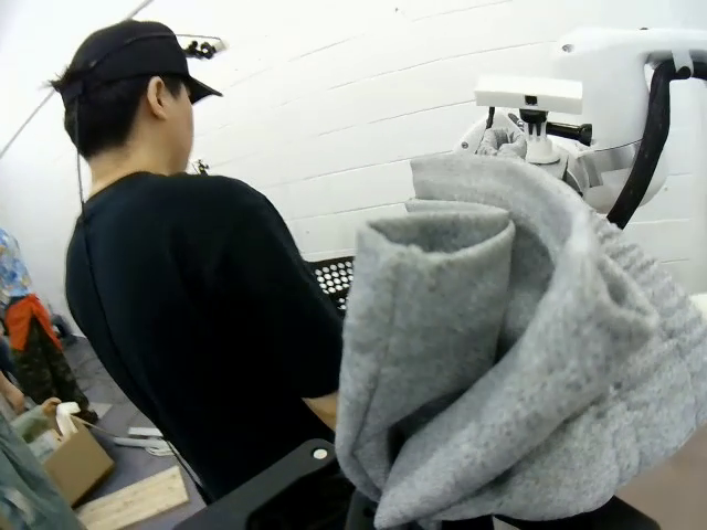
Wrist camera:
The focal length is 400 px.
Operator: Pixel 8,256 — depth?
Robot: 2.1 m
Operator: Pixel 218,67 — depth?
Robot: 1.9 m
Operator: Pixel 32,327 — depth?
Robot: 2.2 m
